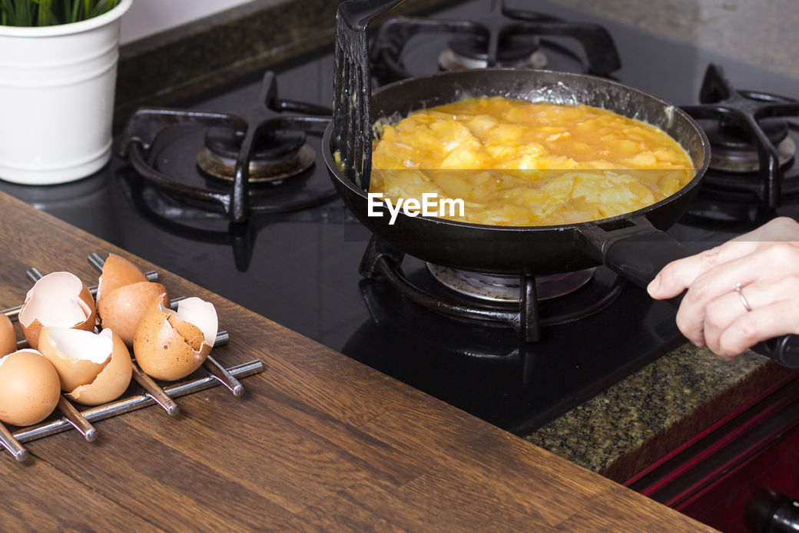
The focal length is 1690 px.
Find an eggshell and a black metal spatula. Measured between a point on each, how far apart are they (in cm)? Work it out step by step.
Eggshell: pixel (175, 338), depth ≈ 102.0 cm
Black metal spatula: pixel (358, 64), depth ≈ 114.1 cm
Gap in the image plane ≈ 20.2 cm
Depth gap = 114.1 − 102.0 = 12.1 cm
Total distance = √(gap in the image plane² + depth gap²) = √(20.2² + 12.1²) = 23.5 cm
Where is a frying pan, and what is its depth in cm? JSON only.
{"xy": [558, 241], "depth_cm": 108.2}
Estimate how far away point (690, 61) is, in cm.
164.1
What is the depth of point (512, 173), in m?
1.23
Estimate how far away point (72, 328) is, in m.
1.04
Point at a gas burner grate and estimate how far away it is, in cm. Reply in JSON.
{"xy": [489, 309], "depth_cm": 117.0}
